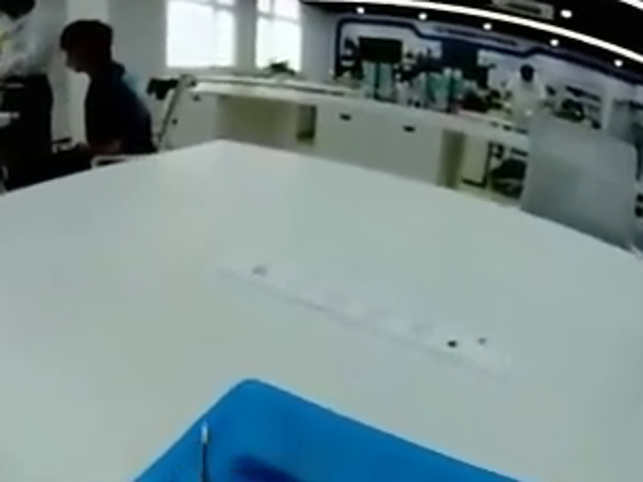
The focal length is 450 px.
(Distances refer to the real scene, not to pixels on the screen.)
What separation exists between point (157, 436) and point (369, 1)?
6.34 m

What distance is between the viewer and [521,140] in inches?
97.65

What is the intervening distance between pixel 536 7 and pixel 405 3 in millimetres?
1794

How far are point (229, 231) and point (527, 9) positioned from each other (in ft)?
17.72

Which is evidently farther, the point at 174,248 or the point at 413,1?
the point at 413,1

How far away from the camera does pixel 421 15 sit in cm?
536.6

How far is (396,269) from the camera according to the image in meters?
0.50

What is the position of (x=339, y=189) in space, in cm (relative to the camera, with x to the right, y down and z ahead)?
(3.3, -8.9, 77.6)

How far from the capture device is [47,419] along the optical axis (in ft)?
0.71

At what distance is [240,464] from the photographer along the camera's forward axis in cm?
21.4

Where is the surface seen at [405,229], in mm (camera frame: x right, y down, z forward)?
(119, -17, 624)

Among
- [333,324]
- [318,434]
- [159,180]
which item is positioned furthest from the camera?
[159,180]

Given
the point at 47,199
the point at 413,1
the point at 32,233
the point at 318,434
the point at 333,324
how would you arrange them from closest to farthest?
1. the point at 318,434
2. the point at 333,324
3. the point at 32,233
4. the point at 47,199
5. the point at 413,1

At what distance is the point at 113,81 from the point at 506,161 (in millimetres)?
3866

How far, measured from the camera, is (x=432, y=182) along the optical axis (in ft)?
8.23

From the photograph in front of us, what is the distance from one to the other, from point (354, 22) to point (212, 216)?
6032 mm

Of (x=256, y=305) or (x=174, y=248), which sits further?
(x=174, y=248)

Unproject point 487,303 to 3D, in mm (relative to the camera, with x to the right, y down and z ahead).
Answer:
(181, 62, 455)

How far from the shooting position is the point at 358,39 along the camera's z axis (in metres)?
5.26

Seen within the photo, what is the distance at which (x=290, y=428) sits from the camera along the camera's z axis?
0.680ft

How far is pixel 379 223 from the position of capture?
0.63 m

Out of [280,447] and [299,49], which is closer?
[280,447]

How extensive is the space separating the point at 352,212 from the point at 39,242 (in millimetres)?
432
